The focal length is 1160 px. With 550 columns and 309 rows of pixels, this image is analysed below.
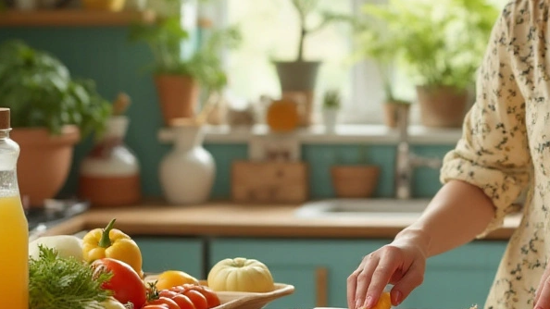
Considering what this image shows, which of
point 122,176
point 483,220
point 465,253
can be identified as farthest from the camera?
point 122,176

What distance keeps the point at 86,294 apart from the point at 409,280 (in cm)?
53

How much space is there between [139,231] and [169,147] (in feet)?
2.35

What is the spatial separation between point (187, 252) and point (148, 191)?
0.78m

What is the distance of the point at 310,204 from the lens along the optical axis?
384cm

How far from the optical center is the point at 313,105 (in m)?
4.15

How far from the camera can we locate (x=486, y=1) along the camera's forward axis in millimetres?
3926

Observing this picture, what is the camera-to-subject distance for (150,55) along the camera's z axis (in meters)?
4.08

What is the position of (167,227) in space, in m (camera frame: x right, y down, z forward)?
(-0.31, 0.21, 3.41)

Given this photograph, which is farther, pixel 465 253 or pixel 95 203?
pixel 95 203

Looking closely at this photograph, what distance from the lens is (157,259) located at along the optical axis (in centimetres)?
342

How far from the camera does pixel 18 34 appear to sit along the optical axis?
163 inches

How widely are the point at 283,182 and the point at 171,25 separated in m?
0.65

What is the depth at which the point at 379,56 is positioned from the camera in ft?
13.0

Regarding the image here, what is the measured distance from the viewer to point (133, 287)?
5.30ft

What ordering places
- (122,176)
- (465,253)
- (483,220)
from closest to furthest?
(483,220) → (465,253) → (122,176)

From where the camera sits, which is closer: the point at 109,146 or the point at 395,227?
the point at 395,227

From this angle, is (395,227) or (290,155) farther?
(290,155)

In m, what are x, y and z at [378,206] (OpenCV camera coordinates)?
(0.34, 0.17, 3.87)

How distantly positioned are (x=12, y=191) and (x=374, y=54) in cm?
265

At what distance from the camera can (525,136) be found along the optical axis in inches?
84.0

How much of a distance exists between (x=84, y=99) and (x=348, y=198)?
943 mm

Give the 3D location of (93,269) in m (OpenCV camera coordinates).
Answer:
(-0.24, 0.15, 1.61)
